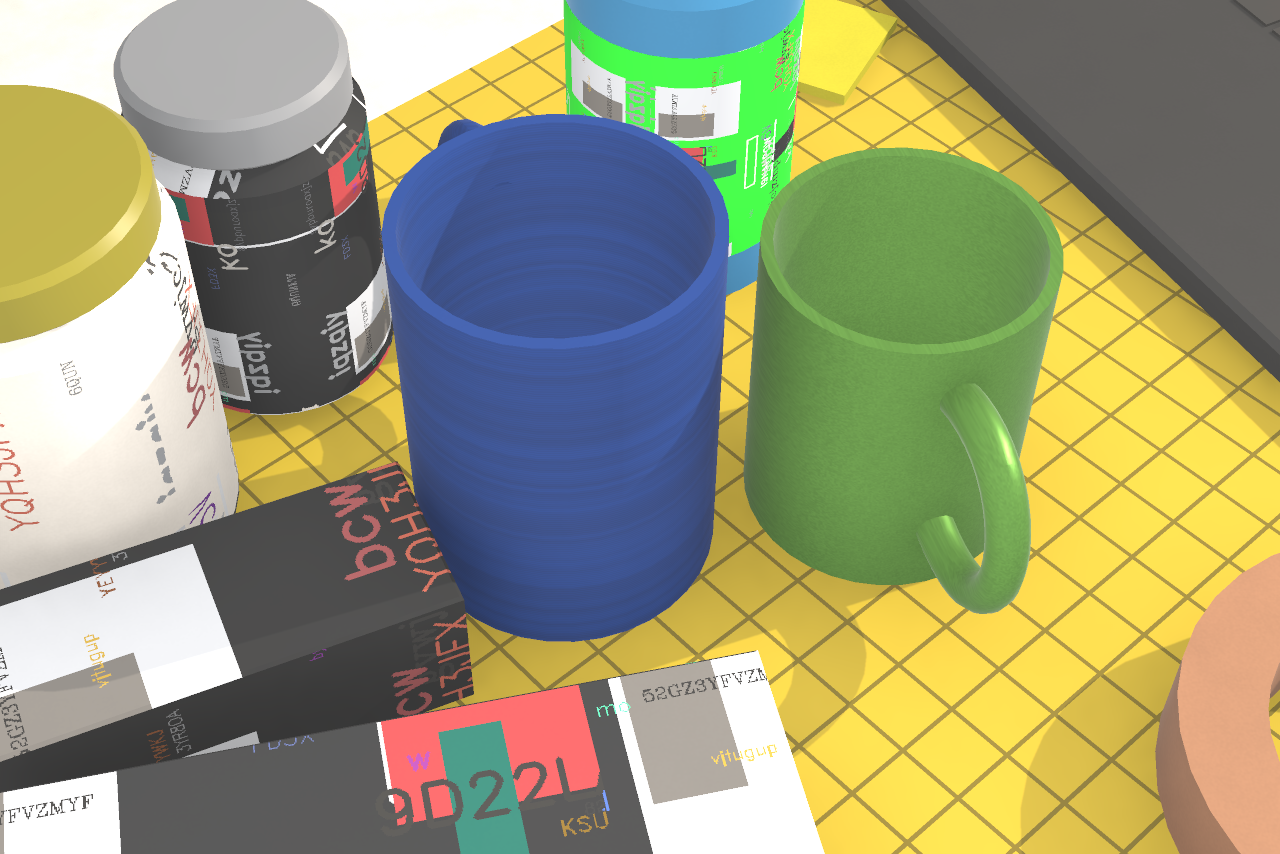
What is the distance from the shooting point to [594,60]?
494mm

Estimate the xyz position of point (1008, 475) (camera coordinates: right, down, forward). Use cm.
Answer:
(7.9, 1.0, 41.2)

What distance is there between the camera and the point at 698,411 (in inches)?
16.93

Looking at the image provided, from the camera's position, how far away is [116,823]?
1.254ft

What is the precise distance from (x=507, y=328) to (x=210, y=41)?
0.326ft

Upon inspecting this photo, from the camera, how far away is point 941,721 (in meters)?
0.452

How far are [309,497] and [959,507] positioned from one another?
15.4 cm

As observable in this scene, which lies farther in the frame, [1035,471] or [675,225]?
[1035,471]

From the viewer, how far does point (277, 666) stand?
416 mm

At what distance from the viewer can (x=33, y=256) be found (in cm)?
39.3

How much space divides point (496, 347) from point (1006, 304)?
0.476 feet

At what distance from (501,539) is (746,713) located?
0.247 ft

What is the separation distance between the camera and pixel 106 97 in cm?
185.2

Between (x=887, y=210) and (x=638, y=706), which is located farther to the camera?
(x=887, y=210)

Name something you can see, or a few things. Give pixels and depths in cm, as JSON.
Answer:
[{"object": "mug", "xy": [897, 411], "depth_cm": 43.1}]

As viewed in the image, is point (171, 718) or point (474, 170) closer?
point (171, 718)

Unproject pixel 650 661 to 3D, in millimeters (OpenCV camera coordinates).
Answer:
(3, 56, 463)

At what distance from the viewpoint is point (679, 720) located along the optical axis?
399 mm
